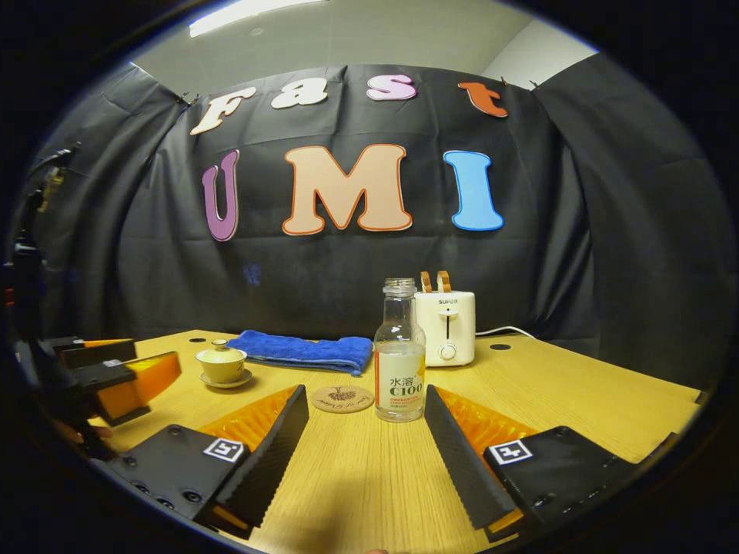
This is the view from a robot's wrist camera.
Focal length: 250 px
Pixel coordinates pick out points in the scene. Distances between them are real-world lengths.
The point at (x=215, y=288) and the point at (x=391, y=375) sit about 27.8 inches from each other.
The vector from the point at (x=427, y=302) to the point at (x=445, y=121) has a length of 27.8 inches.
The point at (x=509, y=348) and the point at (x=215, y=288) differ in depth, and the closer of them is the point at (x=509, y=348).
